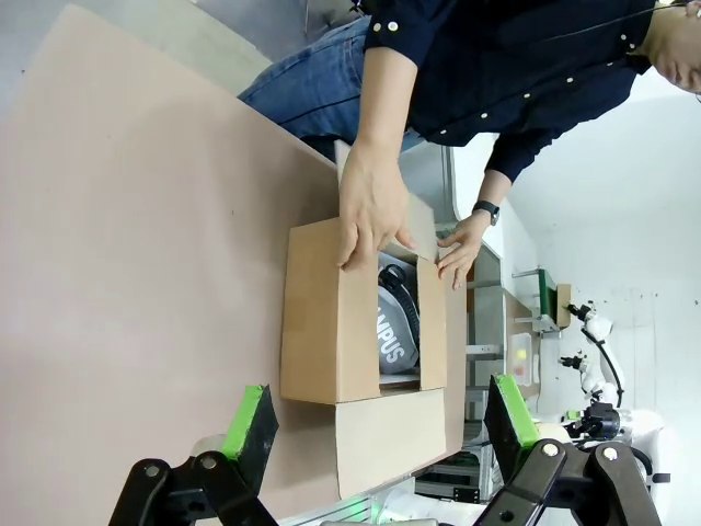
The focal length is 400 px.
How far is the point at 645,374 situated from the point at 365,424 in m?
3.15

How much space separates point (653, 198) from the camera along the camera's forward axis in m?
2.44

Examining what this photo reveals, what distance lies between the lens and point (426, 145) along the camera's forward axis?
2103 mm

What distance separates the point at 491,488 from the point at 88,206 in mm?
2085

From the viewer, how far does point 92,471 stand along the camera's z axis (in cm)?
30.6

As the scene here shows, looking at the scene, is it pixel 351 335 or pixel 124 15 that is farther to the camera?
pixel 124 15

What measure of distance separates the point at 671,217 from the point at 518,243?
1.67 metres

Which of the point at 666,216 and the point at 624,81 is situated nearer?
the point at 624,81

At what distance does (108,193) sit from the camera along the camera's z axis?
1.204 feet

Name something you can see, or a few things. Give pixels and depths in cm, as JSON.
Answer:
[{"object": "grey pouch", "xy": [394, 329], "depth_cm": 74.6}, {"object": "box", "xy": [329, 329], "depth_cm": 50.4}]

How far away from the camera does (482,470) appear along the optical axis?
69.40 inches

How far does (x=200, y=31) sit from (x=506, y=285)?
6.365 ft

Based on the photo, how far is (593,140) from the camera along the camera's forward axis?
1.92 metres

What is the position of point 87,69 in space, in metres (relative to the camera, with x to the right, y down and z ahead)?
(-0.300, -0.227, 0.341)

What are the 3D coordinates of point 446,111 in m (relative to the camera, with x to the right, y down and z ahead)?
(0.181, -0.299, 0.699)

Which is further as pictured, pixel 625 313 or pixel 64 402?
pixel 625 313

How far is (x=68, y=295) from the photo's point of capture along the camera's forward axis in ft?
1.05

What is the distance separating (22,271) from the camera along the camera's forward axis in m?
0.28
